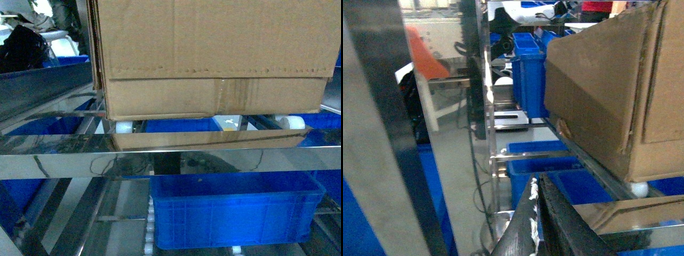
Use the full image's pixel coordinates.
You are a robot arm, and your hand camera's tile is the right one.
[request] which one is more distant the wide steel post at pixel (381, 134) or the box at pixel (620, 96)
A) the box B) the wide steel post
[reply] A
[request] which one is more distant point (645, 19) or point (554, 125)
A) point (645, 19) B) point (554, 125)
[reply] B
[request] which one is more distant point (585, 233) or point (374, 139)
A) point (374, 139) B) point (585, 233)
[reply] A
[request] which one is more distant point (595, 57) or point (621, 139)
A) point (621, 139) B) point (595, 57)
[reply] B
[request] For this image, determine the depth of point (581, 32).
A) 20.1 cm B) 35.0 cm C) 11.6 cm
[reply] B
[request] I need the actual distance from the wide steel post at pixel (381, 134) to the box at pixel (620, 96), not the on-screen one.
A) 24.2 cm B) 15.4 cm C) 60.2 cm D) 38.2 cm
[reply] A
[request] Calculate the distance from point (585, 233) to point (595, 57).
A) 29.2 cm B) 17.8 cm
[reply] A
